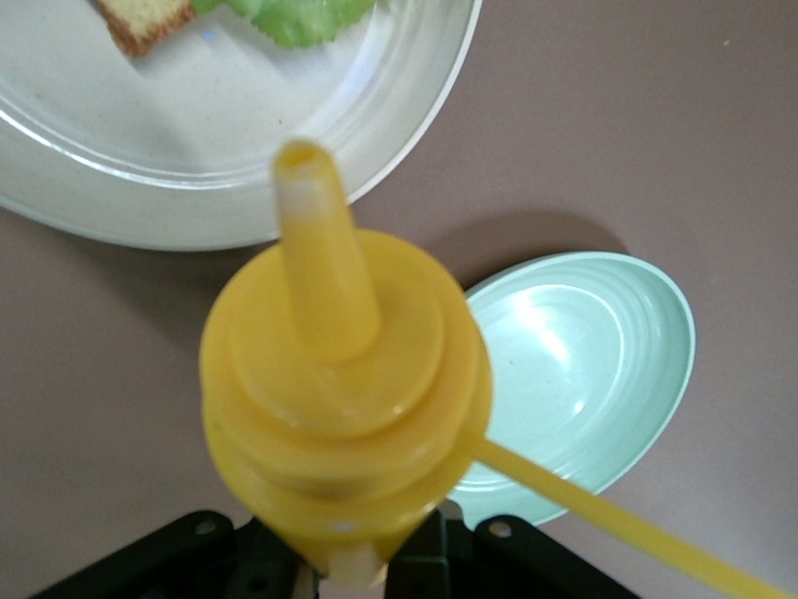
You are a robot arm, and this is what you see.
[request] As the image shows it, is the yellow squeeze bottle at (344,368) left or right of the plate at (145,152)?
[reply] right
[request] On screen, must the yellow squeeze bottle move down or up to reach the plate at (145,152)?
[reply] up
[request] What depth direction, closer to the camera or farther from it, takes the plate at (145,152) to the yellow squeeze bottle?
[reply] closer
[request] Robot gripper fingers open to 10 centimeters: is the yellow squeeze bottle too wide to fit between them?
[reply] no
